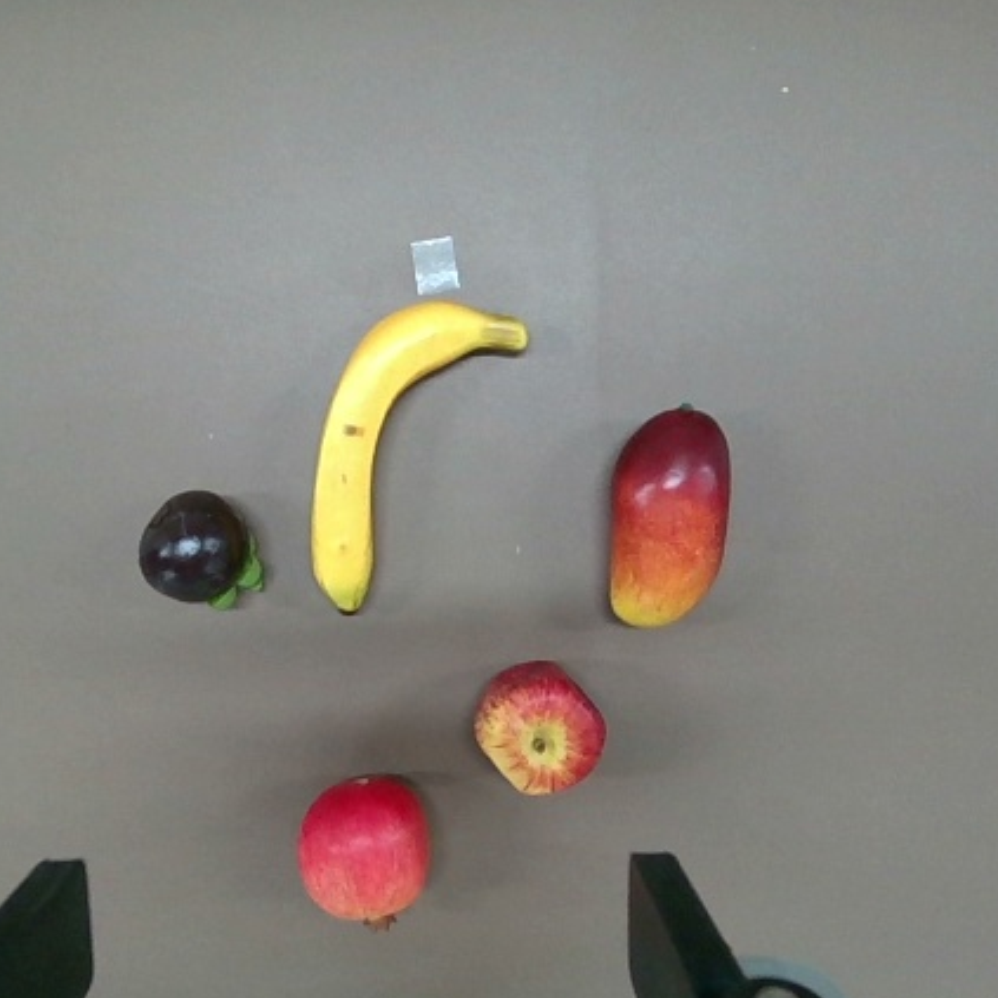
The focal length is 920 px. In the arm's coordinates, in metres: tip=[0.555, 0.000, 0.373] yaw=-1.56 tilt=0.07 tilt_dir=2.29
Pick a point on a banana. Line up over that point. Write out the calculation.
Banana: pixel (423, 338)
Spot straight below the gripper: (437, 553)
Error right in the image ≈ -0.005 m
Error up in the image ≈ 0.122 m
Image right, in the arm's axes = (cos(yaw), sin(yaw)) = (cos(-1.56), sin(-1.56)) = (0.011, -1.000)
Image up, in the arm's axes = (-sin(yaw), cos(yaw)) = (1.000, 0.011)
Move = error right × image right + error up × image up = -0.005 × (0.011, -1.000) + 0.122 × (1.000, 0.011) = (0.122, 0.006) m
Goal = tip + move = (0.555, 0.000) + (0.122, 0.006) = (0.677, 0.006) m
Length of the move = √(0.122² + 0.006²) = 0.122 m
Lined up already (within 0.02 m)? 0.122 ≥ 0.02, so no
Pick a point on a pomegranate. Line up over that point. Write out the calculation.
Pomegranate: pixel (364, 834)
Spot straight below the gripper: (437, 553)
Error right in the image ≈ -0.041 m
Error up in the image ≈ -0.146 m
Image right, in the arm's axes = (cos(yaw), sin(yaw)) = (cos(-1.56), sin(-1.56)) = (0.011, -1.000)
Image up, in the arm's axes = (-sin(yaw), cos(yaw)) = (1.000, 0.011)
Move = error right × image right + error up × image up = -0.041 × (0.011, -1.000) + (-0.146) × (1.000, 0.011) = (-0.146, 0.039) m
Goal = tip + move = (0.555, 0.000) + (-0.146, 0.039) = (0.409, 0.039) m
Length of the move = √((-0.146)² + 0.039²) = 0.151 m
Lined up already (within 0.02 m)? 0.151 ≥ 0.02, so no
